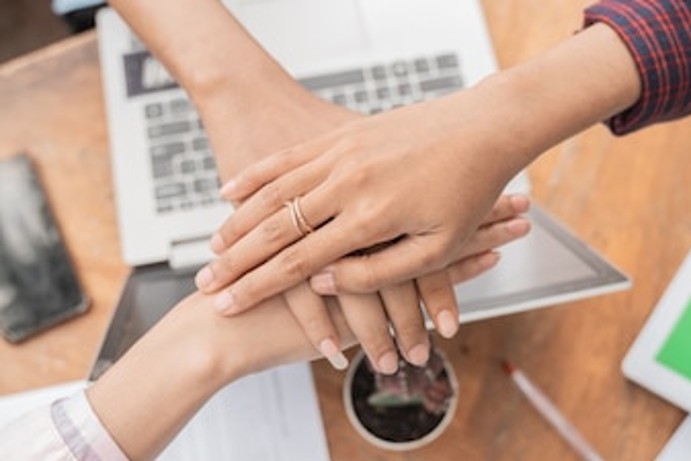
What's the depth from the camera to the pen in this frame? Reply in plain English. That's 98.8 cm.
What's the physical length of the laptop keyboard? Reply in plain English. I'd guess 26.3 cm.
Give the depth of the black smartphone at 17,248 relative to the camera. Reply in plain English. I'd say 104.6 cm.
